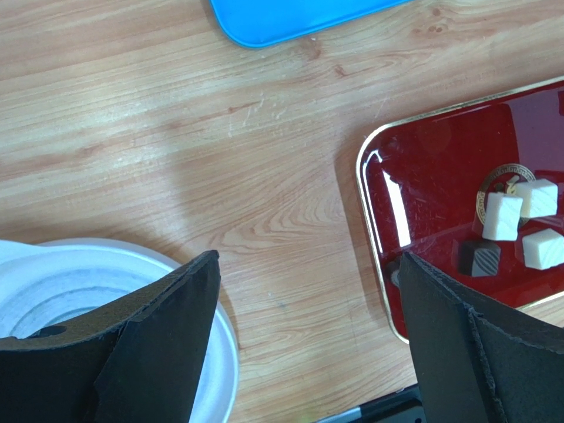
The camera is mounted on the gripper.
What sign is the white plate near column 9, row 286's horizontal offset from centre if rightward counts as positive, positive or negative? Format: JSON

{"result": "negative"}

To remove the glossy red tray near column 439, row 157 from the shot by discarding one half, right or left, which half goes? Format: JSON

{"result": "right"}

